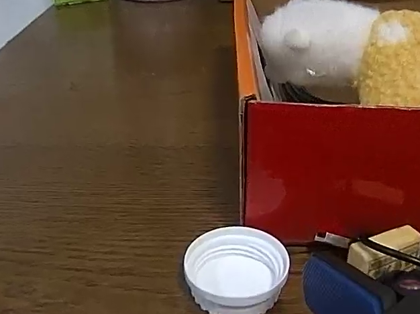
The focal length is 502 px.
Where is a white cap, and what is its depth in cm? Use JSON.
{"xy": [237, 280], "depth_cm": 18.1}
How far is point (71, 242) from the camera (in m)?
0.234
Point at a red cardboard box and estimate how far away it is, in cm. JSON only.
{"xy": [418, 167], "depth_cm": 17.9}
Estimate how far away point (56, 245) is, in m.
0.232
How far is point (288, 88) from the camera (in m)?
0.299
